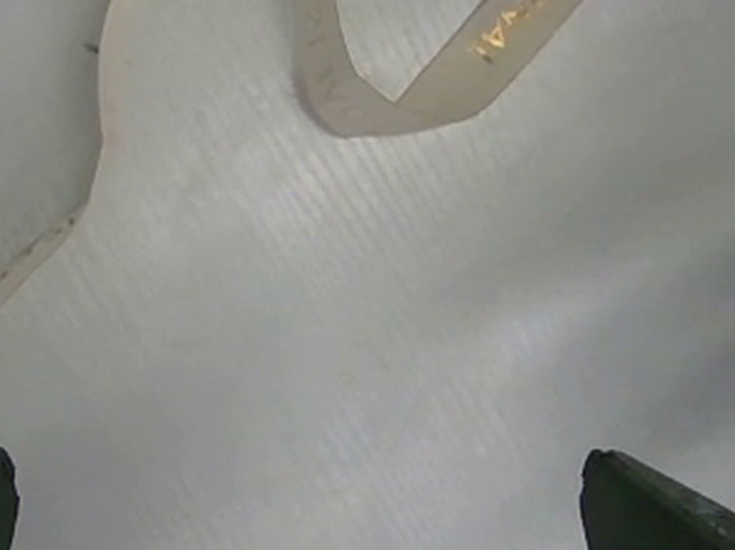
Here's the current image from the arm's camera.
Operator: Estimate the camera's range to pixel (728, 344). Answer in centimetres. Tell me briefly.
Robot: 37.0 cm from the camera.
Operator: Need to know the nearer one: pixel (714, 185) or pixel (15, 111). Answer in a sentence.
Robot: That would be pixel (15, 111).
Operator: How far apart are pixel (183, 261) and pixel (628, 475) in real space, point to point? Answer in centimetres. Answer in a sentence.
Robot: That's roughly 21.2 cm.
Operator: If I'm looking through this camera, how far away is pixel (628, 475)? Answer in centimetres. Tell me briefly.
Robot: 13.0 cm or so.
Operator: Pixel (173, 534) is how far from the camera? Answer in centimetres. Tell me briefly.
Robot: Roughly 32.2 cm from the viewpoint.
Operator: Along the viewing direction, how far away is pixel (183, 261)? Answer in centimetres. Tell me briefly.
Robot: 31.6 cm or so.
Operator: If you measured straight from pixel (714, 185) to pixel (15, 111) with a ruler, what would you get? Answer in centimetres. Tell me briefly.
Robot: Straight line: 24.5 cm.
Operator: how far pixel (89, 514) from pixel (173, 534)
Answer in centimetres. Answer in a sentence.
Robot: The distance is about 2.9 cm.
